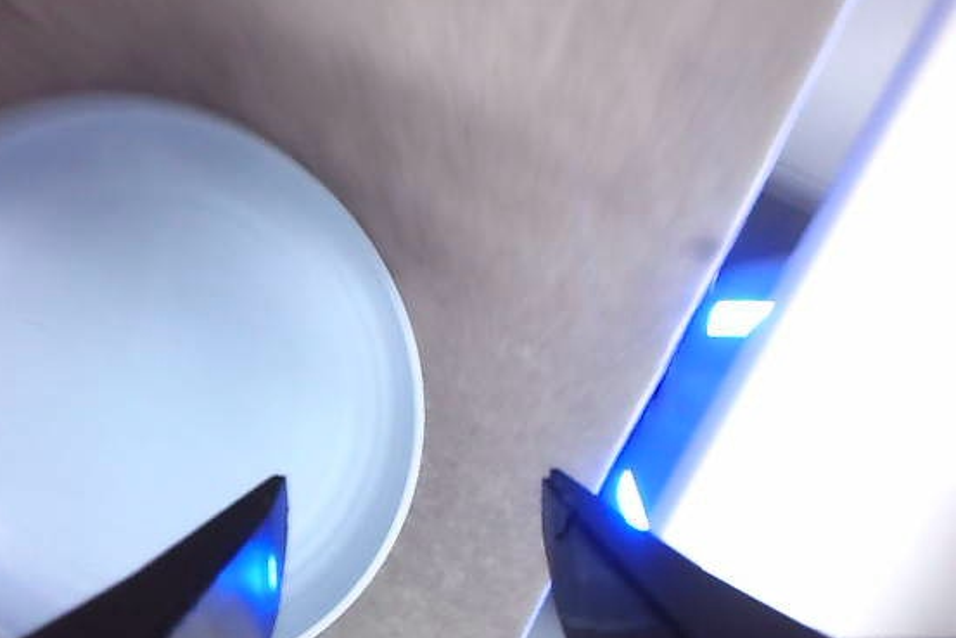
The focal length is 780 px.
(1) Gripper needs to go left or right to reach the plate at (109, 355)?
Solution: Left
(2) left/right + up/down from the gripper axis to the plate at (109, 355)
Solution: Left 0.113 m; down 0.035 m
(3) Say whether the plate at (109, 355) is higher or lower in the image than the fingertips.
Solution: Higher
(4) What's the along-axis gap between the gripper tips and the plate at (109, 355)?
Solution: 0.163 m
